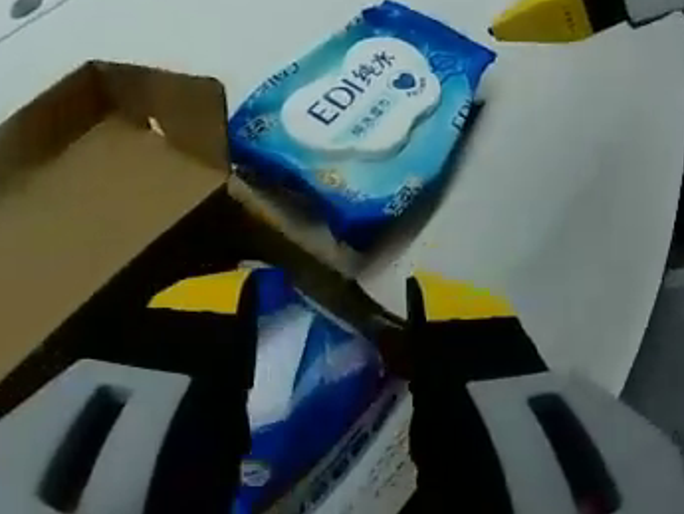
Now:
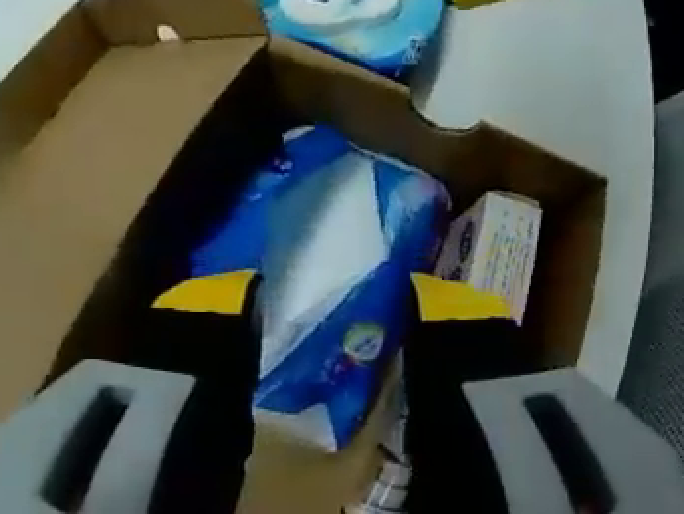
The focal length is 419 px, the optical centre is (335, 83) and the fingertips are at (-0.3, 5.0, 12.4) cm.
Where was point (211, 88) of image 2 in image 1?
[176, 206]
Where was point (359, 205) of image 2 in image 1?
[283, 359]
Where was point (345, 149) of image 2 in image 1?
[290, 299]
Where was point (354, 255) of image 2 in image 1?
[262, 402]
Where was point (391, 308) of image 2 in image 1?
[283, 456]
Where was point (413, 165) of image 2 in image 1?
[355, 329]
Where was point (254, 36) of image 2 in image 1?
[219, 171]
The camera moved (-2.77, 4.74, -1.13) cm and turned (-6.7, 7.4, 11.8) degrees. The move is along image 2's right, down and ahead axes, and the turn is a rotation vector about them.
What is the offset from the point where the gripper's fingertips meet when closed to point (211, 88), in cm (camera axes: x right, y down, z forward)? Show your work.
Match in image 1: (176, 206)
Lens distortion: too large to triangulate
Depth by eye ≈ 15.5 cm
Right of the camera = (x - centre x) * depth / focal length = (211 - 335) * 15.5 / 419 = -4.6 cm
Down from the camera = (y - centre y) * depth / focal length = (88 - 83) * 15.5 / 419 = 0.2 cm
Offset = (right, down, depth) - fingertips = (-4.6, 0.2, 15.5) - (-0.3, 5.0, 12.4) = (-4.3, -4.8, 3.1) cm
Would closing now pinch that exact spot? no
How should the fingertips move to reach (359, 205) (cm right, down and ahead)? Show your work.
Match in image 1: (283, 359)
Lens distortion: too large to triangulate
Depth by eye ≈ 15.9 cm
Right of the camera ≈ 1.0 cm
Down from the camera ≈ 4.8 cm
Offset = (right, down, depth) - fingertips = (1.0, 4.8, 15.9) - (-0.3, 5.0, 12.4) = (1.3, -0.2, 3.5) cm
Would closing now pinch that exact spot? no
